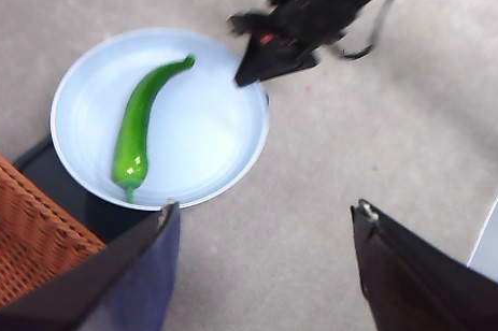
The gripper needs to line up with the brown wicker basket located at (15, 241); what side-to-side move does that take in mm? Roughly is fine. Answer: left 233 mm
which way to nudge the arm for the plate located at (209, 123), left or right Answer: left
How much reach is still needed along the approach axis to get level with the long glossy green pepper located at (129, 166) in mm? Roughly is fine. Answer: roughly 312 mm
How big is the sideways gap from the hand to the long glossy green pepper, and which way in mm? Roughly is fine. Answer: left 134 mm
